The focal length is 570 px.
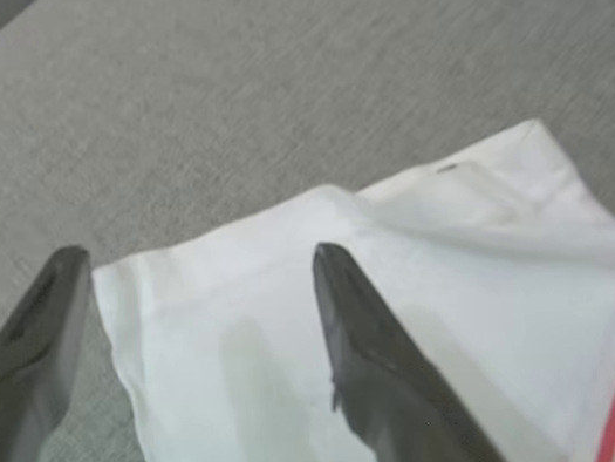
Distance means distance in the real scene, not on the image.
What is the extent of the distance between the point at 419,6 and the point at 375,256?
8.4 cm

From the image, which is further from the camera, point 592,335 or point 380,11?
point 380,11

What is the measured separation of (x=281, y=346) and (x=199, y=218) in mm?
42

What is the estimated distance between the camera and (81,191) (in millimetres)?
160

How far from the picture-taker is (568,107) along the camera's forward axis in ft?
0.555

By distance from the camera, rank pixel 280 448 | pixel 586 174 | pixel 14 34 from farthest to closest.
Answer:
1. pixel 14 34
2. pixel 586 174
3. pixel 280 448

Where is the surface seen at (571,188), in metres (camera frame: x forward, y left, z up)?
(0.156, -0.065, 0.011)

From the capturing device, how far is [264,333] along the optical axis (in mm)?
143

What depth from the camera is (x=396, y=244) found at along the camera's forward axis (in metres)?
0.150

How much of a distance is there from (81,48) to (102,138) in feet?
0.135

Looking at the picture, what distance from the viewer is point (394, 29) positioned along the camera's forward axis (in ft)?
0.586

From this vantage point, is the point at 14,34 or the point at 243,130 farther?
the point at 14,34

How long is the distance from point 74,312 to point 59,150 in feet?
0.322

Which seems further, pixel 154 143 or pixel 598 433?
pixel 154 143

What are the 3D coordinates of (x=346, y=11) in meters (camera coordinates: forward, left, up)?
(0.182, -0.012, 0.069)

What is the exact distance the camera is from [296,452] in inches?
5.35

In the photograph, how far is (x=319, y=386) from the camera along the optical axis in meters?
0.141

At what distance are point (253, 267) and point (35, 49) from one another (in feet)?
0.387

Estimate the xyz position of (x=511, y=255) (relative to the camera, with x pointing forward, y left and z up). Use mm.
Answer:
(149, -48, -6)

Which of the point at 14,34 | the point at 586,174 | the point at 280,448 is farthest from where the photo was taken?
the point at 14,34

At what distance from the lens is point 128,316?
145 mm

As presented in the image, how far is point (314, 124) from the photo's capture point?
167 mm
